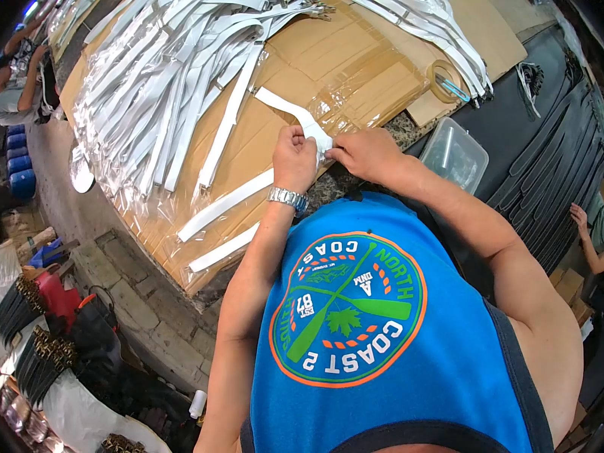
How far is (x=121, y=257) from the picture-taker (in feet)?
4.088

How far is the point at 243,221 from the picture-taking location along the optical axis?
48.6cm

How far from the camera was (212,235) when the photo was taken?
0.499 m

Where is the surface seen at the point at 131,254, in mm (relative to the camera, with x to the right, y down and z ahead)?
(-1250, 191, 1357)

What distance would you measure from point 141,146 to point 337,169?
44.1 cm

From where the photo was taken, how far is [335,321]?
210 mm

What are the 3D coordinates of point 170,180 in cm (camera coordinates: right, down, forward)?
(-29.2, -10.5, 45.0)

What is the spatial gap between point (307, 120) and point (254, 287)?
0.283 meters

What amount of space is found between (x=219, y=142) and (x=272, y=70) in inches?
7.18

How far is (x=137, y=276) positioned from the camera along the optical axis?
4.244 feet

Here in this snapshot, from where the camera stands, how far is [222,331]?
0.990ft

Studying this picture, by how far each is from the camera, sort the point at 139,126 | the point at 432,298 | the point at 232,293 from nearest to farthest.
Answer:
1. the point at 432,298
2. the point at 232,293
3. the point at 139,126

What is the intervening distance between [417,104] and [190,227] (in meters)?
0.567

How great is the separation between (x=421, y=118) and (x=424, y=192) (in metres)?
0.226

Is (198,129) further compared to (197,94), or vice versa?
(198,129)

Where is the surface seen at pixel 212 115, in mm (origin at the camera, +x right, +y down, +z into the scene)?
(-185, -233, 419)

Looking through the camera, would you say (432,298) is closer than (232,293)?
Yes

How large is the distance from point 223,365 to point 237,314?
3.03 inches

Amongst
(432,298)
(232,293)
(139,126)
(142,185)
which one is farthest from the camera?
(142,185)

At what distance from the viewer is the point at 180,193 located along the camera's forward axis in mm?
478

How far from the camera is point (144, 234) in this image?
20.14 inches

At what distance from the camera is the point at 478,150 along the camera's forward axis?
39.6cm

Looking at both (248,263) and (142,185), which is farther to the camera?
(142,185)
